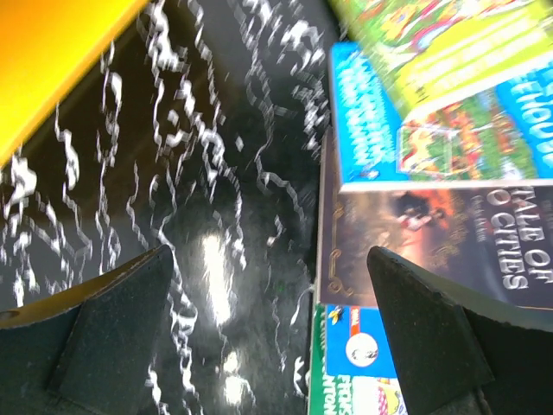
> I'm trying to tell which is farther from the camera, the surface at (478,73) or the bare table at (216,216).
bare table at (216,216)
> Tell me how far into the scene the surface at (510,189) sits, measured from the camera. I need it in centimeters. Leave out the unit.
26.4
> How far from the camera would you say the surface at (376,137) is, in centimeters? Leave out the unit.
26.0
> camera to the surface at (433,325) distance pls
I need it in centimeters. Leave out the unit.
9.1
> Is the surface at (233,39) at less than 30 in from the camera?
yes
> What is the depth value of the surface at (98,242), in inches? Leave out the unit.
12.8
